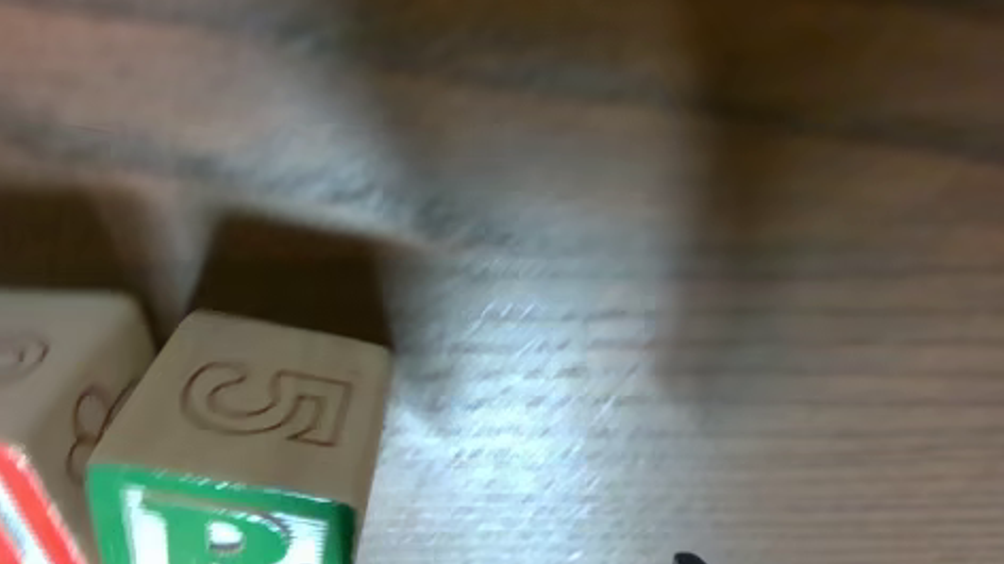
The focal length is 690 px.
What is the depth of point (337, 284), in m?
0.095
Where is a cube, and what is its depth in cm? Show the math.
Location: (232, 462)
Endpoints: (99, 449), (365, 501)
Size in the image = √((365 − 99)² + (501 − 449)²) = 271 px
Physical size ≈ 3.1 cm
Distance = focal length × physical size ÷ size in the image = 690 × 3.1 ÷ 271 = 7.9 cm
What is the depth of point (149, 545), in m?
0.082
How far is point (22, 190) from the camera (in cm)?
8.7
